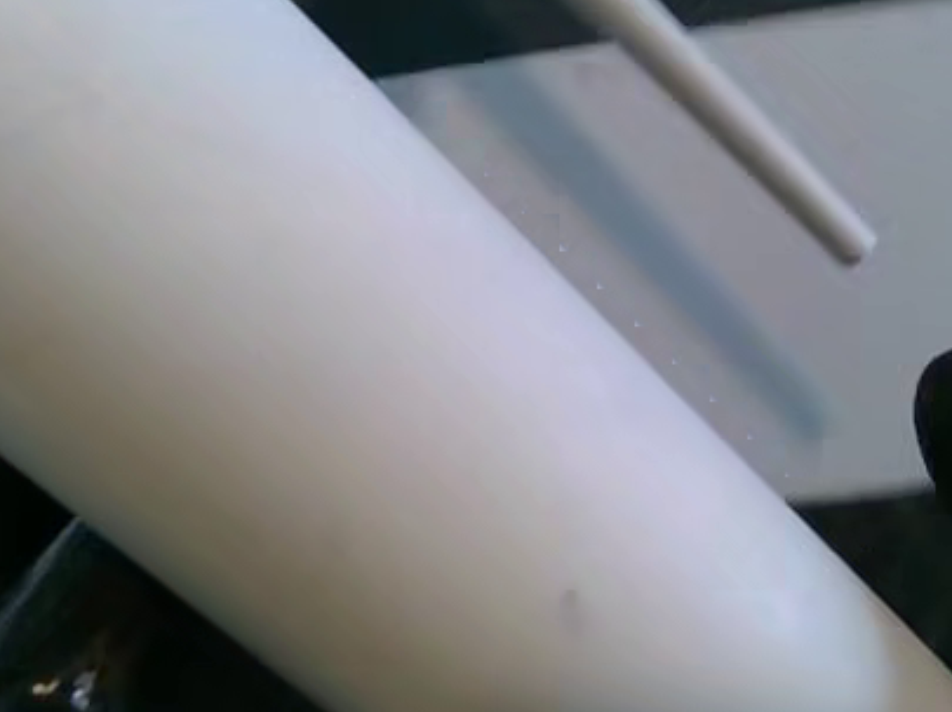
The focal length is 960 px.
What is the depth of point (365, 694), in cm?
6.0
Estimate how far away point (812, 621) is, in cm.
6.4
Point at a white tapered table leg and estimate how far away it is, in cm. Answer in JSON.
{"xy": [280, 374], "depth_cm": 5.5}
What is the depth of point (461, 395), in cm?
5.7
